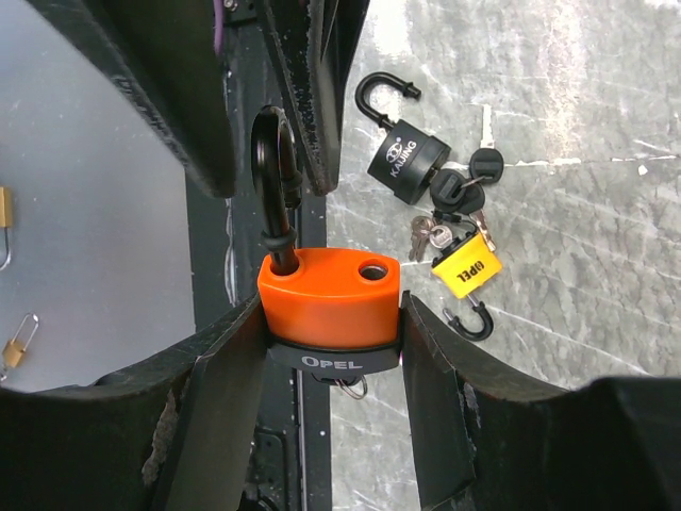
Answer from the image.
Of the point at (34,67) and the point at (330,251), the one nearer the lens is the point at (330,251).
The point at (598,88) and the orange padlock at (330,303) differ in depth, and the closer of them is the orange padlock at (330,303).
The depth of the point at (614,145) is 313 mm.
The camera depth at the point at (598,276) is 324 mm.
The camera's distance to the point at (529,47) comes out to 326 mm.
